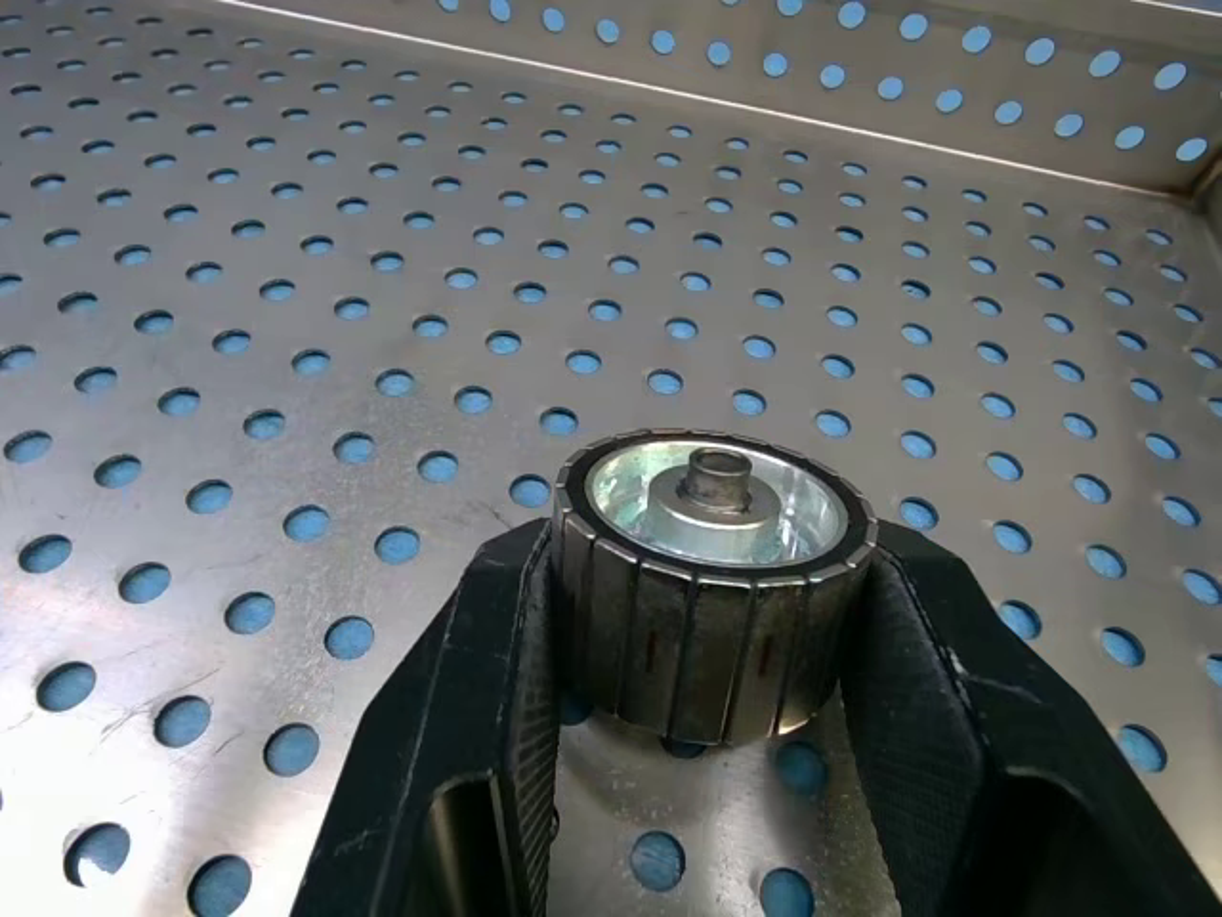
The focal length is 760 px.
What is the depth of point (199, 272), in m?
0.162
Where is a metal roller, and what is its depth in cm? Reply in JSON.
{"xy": [711, 558], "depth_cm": 8.0}
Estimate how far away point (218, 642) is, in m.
0.107
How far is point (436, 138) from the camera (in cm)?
20.3
